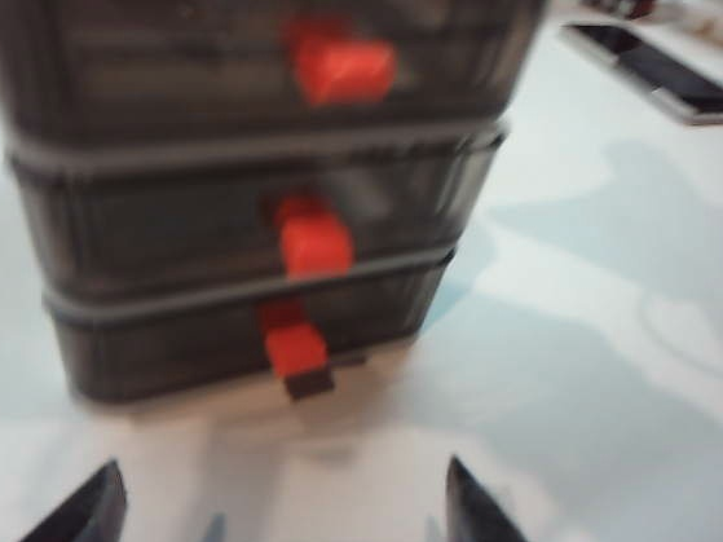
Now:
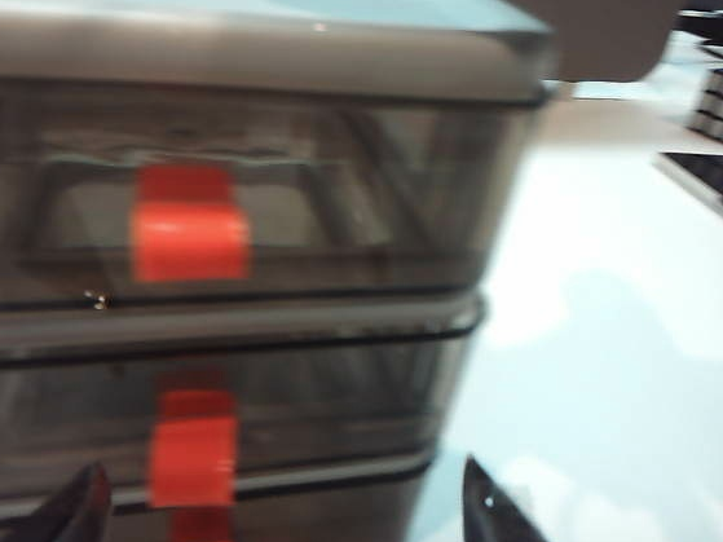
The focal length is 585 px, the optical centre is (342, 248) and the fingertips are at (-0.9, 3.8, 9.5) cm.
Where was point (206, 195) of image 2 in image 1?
[342, 37]
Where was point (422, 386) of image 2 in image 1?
[446, 195]
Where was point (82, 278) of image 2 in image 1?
[240, 108]
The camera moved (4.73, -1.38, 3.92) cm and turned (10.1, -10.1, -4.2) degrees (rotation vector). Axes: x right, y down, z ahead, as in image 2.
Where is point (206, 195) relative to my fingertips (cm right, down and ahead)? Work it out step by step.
In image 1: (342, 37)
Lens distortion: small
Corrected for the turn = (342, 37) rotated by (-10.1, 10.1, 4.2) degrees = (455, 149)
Disparity in x = 455 - 206 = 249 px
Pixels from centre = 455 - 342 = 113 px
Depth = (focal length * move right - pixels from centre * move ahead) / disparity = (585 * 4.73 - 113 * 3.92) / 249 = (2767.05 - 442.96) / 249 = 2324.09 / 249 = 9.3 cm
Right of the camera = (x - centre x) * depth / focal length = (206 - 342) * 9.3 / 585 = -2.2 cm
Down from the camera = (y - centre y) * depth / focal length = (195 - 248) * 9.3 / 585 = -0.8 cm
Offset = (right, down, depth) - fingertips = (-2.2, -0.8, 9.3) - (-0.9, 3.8, 9.5) = (-1.3, -4.6, -0.2) cm
Would the fingertips close on that exact spot? no
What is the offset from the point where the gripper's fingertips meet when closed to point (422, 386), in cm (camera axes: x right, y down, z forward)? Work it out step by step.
In image 1: (446, 195)
Lens distortion: small
Corrected for the turn = (446, 195) rotated by (-10.1, 10.1, 4.2) degrees = (557, 311)
Disparity in x = 557 - 422 = 135 px
Pixels from centre = 557 - 342 = 215 px
Depth = (focal length * move right - pixels from centre * move ahead) / disparity = (585 * 4.73 - 215 * 3.92) / 135 = (2767.05 - 842.8) / 135 = 1924.25 / 135 = 14.3 cm
Right of the camera = (x - centre x) * depth / focal length = (422 - 342) * 14.3 / 585 = 2.0 cm
Down from the camera = (y - centre y) * depth / focal length = (386 - 248) * 14.3 / 585 = 3.4 cm
Offset = (right, down, depth) - fingertips = (2.0, 3.4, 14.3) - (-0.9, 3.8, 9.5) = (2.9, -0.4, 4.8) cm
Would the fingertips close on that exact spot? no
